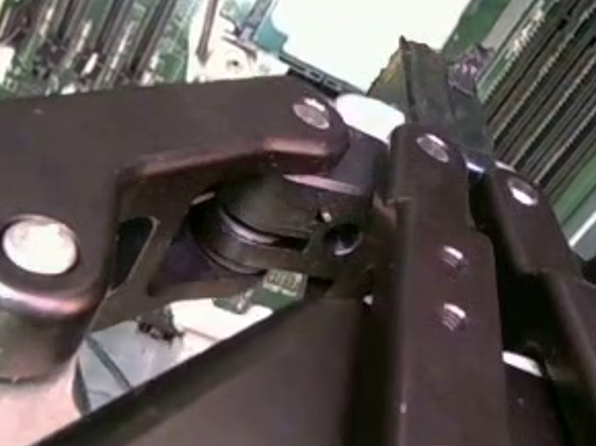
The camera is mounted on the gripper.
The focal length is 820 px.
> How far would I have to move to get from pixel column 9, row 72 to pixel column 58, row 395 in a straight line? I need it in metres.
Approximately 0.156 metres
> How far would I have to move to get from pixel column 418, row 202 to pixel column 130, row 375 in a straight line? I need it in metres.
Approximately 0.234 metres
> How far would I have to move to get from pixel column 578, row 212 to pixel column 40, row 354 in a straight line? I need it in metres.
Approximately 0.205 metres
